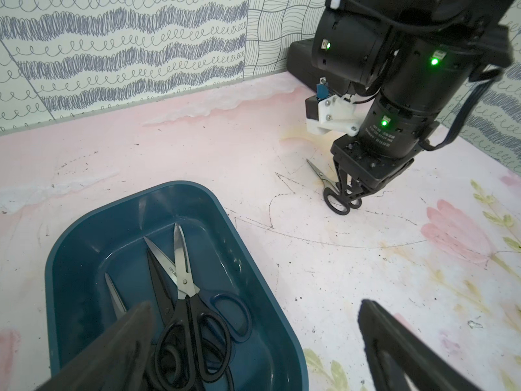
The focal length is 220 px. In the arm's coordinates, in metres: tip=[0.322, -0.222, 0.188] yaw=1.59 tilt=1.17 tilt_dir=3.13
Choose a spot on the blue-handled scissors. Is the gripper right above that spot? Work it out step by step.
Blue-handled scissors: at (211, 296)
Going straight down, the gripper lands at: (244, 357)
Offset right in the image ≈ -0.040 m
Offset up in the image ≈ 0.052 m
Image right, in the arm's axes = (cos(yaw), sin(yaw)) = (cos(1.59), sin(1.59)) = (-0.019, 1.000)
Image up, in the arm's axes = (-sin(yaw), cos(yaw)) = (-1.000, -0.019)
Move = offset right × image right + offset up × image up = -0.040 × (-0.019, 1.000) + 0.052 × (-1.000, -0.019) = (-0.051, -0.041) m
Goal = tip + move = (0.322, -0.222) + (-0.051, -0.041) = (0.271, -0.263) m
Length of the move = √((-0.051)² + (-0.041)²) = 0.065 m
Lined up (within 0.02 m)? 0.065 ≥ 0.02, so no
